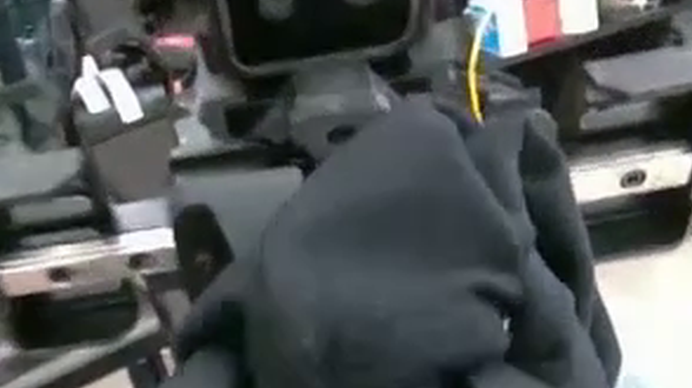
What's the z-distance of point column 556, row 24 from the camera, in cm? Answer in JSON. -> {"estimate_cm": 234.0}
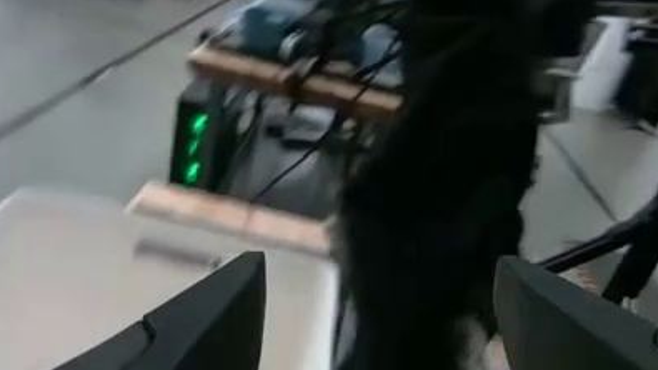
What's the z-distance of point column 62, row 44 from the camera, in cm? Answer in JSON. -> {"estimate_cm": 388.9}
